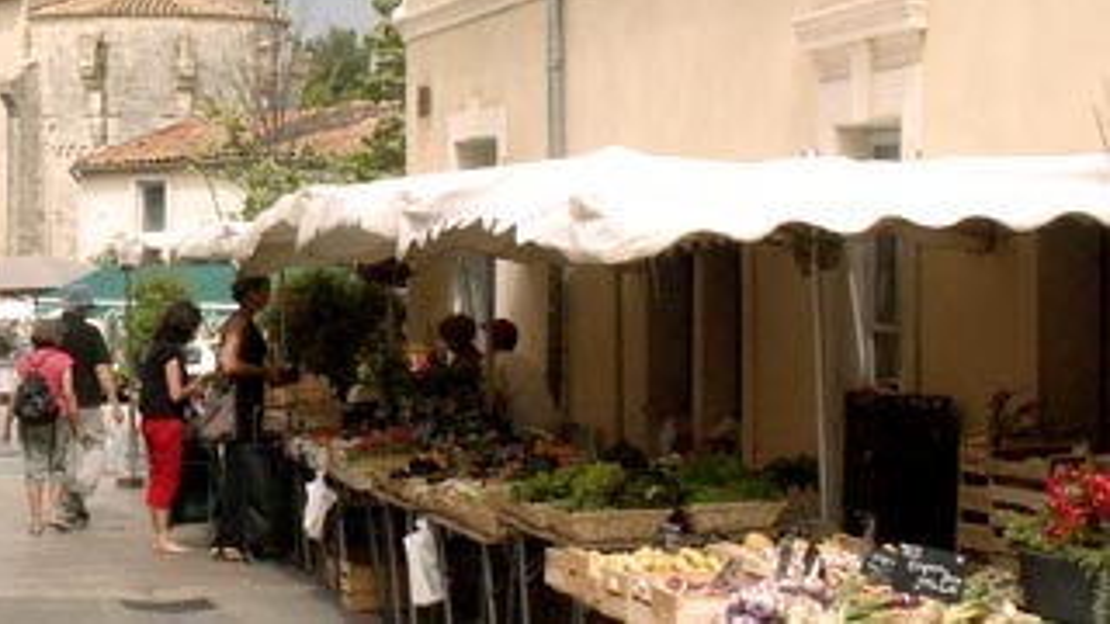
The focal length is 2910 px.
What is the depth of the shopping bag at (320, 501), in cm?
1615.6
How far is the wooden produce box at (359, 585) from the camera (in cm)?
1582.0
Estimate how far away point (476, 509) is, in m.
12.902
